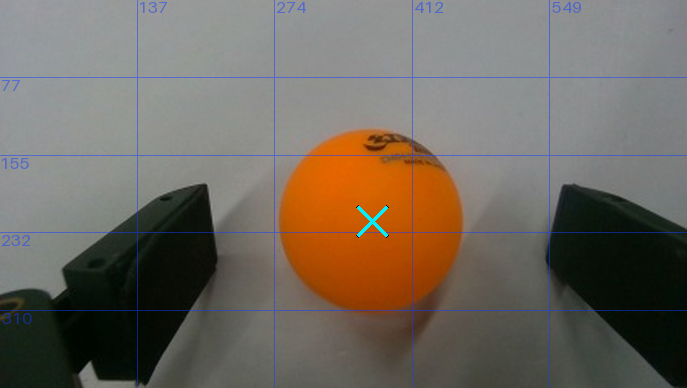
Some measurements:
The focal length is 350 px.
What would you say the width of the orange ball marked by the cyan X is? around 3.8 cm
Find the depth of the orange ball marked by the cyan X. around 6.5 cm
